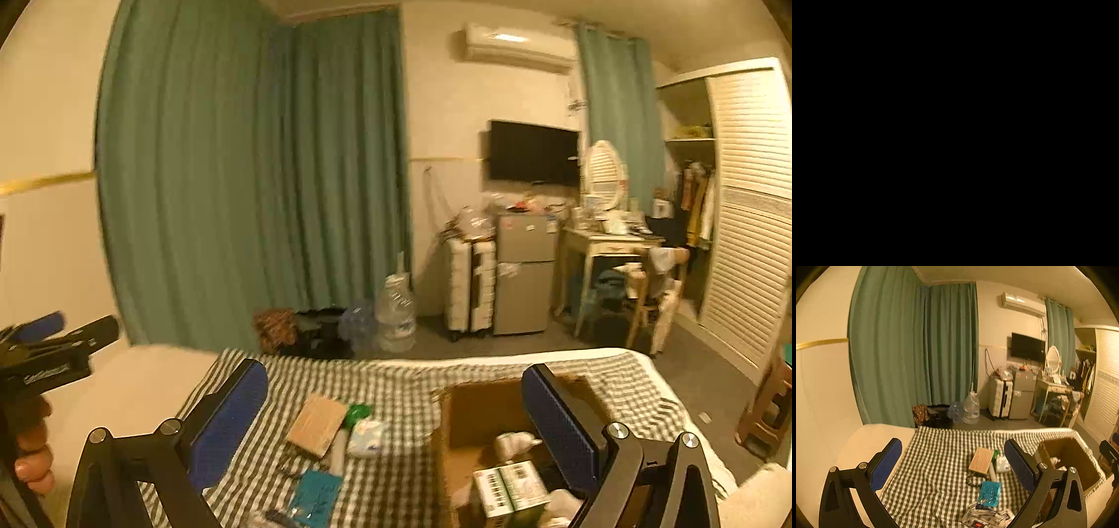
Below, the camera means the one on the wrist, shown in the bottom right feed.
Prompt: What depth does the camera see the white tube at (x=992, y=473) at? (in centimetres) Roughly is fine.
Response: Maybe 40 centimetres.

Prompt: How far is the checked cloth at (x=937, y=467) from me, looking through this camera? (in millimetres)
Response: Somewhere near 438 millimetres.

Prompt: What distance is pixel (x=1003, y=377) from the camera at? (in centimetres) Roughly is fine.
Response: 164 centimetres, roughly.

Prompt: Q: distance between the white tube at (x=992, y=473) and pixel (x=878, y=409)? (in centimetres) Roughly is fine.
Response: 92 centimetres

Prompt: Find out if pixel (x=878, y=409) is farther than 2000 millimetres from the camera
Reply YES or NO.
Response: NO

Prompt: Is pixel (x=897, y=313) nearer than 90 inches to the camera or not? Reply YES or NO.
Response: YES

